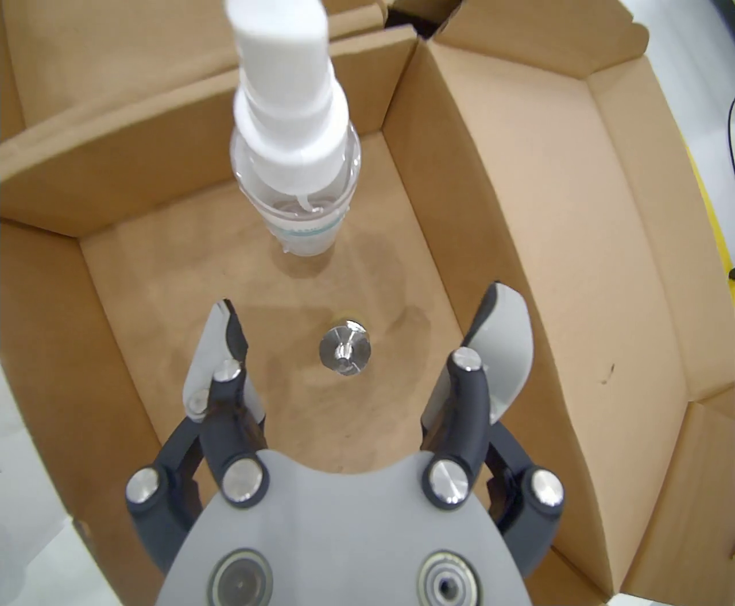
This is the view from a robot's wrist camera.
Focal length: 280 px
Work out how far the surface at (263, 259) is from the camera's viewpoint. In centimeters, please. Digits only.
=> 17.3
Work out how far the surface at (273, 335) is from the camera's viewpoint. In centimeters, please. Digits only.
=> 17.3
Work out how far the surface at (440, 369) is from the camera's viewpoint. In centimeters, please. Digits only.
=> 18.9
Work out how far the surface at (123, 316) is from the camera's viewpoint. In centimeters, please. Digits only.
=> 16.1
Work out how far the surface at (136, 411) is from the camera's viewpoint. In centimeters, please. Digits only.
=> 15.4
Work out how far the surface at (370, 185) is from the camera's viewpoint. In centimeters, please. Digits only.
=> 18.3
